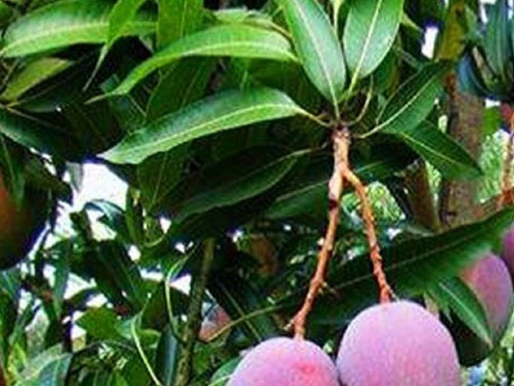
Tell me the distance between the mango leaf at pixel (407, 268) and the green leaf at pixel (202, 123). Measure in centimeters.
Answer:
18.7 cm
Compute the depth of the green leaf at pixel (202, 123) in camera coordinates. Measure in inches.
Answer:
57.7 in
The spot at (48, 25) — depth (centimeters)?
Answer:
155.7 cm
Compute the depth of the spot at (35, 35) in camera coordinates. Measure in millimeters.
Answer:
1562 mm
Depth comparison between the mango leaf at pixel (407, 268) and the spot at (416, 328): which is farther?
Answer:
the mango leaf at pixel (407, 268)
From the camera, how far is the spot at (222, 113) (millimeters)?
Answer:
1463 mm
